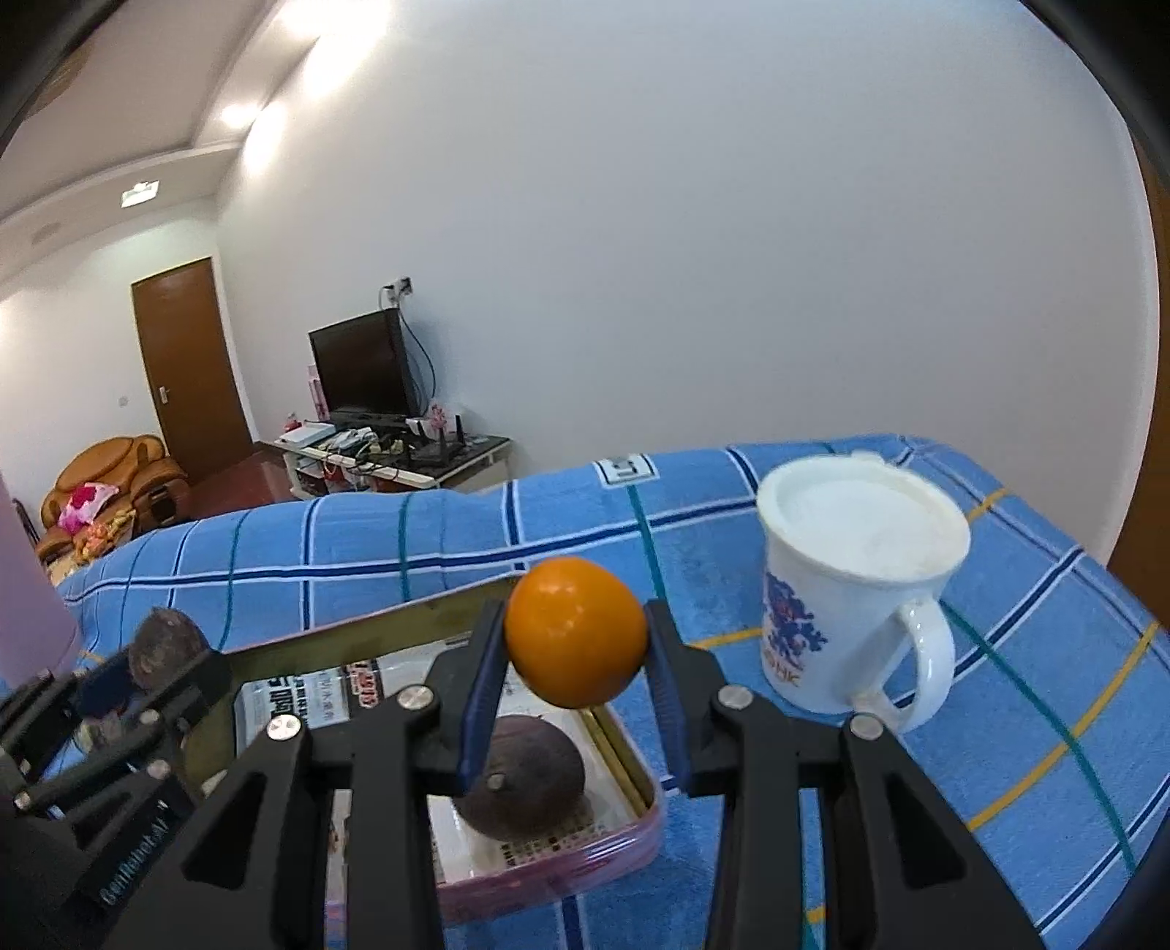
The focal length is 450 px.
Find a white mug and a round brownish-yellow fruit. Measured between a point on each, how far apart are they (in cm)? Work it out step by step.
White mug: at (867, 542), depth: about 14.1 cm
Round brownish-yellow fruit: at (575, 625), depth: about 9.8 cm
Gap in the image plane: about 11.1 cm
Depth gap = 14.1 - 9.8 = 4.3 cm
Distance = sqrt(gap in the image plane^2 + depth gap^2) = sqrt(11.1^2 + 4.3^2) = 11.9 cm
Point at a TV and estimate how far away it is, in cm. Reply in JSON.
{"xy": [367, 384], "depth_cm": 175.1}
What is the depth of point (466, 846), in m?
0.14
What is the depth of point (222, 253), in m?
2.72
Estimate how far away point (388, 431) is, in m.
1.69
